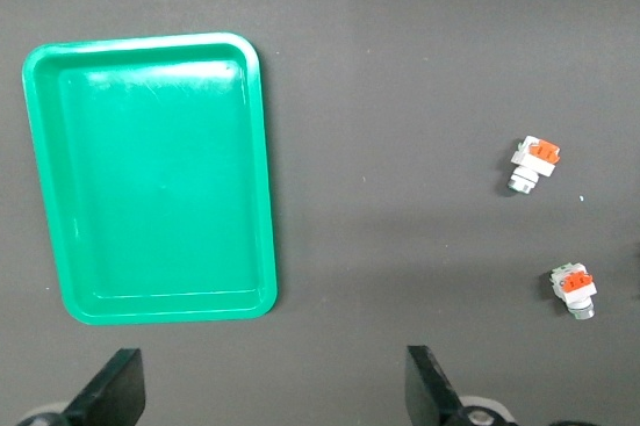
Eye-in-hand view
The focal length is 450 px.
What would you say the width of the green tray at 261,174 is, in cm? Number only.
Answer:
26.4
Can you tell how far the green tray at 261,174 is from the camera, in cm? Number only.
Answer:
50.9
